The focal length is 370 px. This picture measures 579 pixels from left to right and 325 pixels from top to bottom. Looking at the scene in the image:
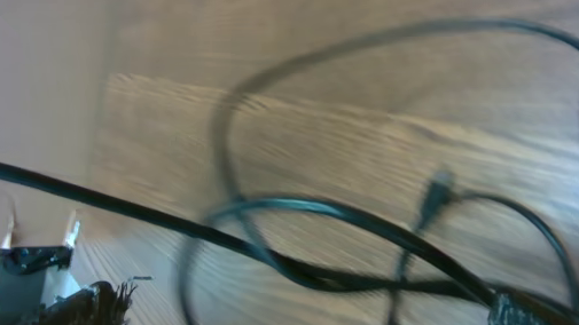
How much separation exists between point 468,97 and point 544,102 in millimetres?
48

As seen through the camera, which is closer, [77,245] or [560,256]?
[560,256]

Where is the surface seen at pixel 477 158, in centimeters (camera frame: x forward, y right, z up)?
(25.1, 13.1, 0.3)

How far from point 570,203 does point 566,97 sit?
6.5 cm

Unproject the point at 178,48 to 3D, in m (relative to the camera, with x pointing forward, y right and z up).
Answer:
(0.577, -0.168, 0.173)

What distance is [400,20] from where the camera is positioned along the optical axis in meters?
0.308

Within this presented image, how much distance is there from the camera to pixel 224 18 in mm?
499

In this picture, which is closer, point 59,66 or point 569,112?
point 569,112

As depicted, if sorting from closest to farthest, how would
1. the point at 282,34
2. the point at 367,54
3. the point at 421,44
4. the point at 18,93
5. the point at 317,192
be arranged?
the point at 421,44 < the point at 367,54 < the point at 317,192 < the point at 282,34 < the point at 18,93

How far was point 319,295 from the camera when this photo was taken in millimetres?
335

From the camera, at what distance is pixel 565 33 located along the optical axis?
0.729ft

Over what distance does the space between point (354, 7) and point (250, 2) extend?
0.550 feet

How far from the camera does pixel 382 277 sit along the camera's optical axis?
0.961ft

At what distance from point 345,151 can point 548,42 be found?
0.555 feet

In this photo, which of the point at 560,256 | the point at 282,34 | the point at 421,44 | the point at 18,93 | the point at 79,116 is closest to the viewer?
the point at 560,256

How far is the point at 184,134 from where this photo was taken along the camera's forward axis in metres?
0.536

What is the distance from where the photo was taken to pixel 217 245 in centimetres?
45.3

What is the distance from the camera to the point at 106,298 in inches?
3.59

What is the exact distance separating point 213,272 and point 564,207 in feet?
1.201

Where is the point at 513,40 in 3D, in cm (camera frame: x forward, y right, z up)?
(24.4, 15.2, 8.3)

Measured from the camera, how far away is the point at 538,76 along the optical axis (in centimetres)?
23.0

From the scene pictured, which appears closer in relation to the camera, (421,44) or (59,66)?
(421,44)

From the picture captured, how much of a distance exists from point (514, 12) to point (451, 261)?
0.585 feet
